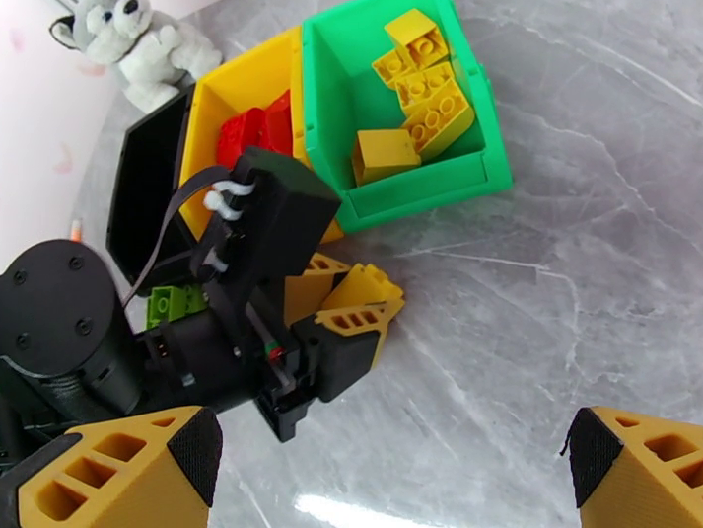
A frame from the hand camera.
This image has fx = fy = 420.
**Question:** To back away from the black container at pixel <149, 168>, should the gripper move toward the left or right side of the image?
**Answer:** right

**Question:** Suppose the image is cut in two down the middle and only the left piece is saved. Is the part of the black container at pixel <149, 168> in the saved piece?
**Answer:** yes

